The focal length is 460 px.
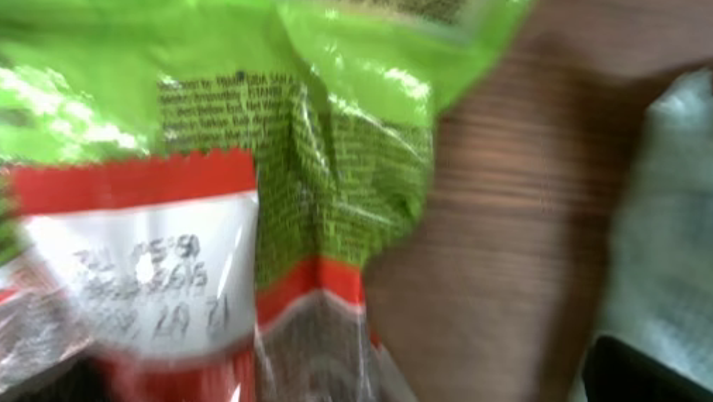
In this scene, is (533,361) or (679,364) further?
(533,361)

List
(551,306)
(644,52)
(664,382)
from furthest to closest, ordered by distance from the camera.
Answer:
1. (551,306)
2. (644,52)
3. (664,382)

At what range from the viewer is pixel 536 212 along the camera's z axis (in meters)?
0.128

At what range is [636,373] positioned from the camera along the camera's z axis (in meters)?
0.078

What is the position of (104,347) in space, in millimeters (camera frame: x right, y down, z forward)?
(-46, 27, 84)

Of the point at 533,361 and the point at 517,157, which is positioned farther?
the point at 533,361

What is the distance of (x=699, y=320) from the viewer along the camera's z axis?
110 millimetres

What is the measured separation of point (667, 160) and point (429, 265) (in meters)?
0.065

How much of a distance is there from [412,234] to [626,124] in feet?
0.209

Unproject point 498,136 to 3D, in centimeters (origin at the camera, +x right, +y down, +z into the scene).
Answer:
(3.7, -1.7, 11.9)

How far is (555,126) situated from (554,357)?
0.253 feet

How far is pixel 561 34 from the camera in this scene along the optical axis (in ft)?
0.362

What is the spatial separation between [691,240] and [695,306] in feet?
0.056

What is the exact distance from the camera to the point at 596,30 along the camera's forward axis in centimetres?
11.0

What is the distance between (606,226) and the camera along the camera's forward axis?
0.130 metres

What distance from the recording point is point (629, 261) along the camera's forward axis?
0.123 m

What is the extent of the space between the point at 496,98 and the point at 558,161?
25mm

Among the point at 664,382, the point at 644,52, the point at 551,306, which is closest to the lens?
the point at 664,382

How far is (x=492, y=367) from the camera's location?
14.8cm

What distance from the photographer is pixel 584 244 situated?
0.132 metres

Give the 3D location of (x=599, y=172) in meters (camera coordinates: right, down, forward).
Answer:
(0.066, -0.008, 0.124)

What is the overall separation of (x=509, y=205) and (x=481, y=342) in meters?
0.047
